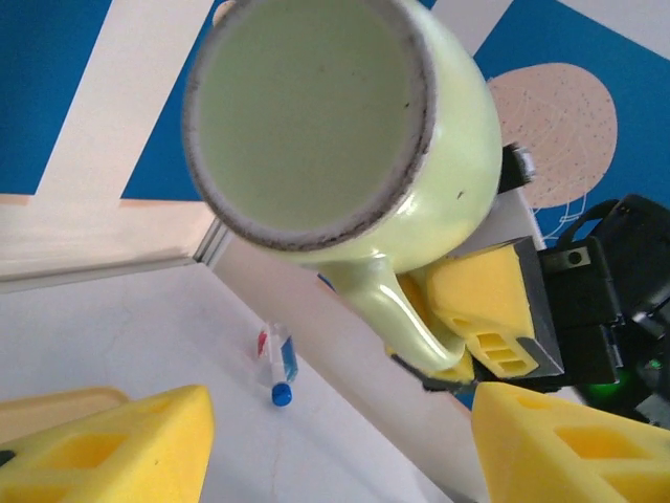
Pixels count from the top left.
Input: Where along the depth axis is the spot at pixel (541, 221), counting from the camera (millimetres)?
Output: approximately 674 millimetres
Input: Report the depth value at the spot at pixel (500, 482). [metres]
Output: approximately 0.080 metres
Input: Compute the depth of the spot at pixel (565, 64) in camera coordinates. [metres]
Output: approximately 0.646 metres
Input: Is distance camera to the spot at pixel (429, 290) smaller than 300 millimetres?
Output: yes
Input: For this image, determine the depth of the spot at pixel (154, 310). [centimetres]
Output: approximately 66.5 centimetres
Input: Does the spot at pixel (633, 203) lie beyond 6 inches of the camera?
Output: yes
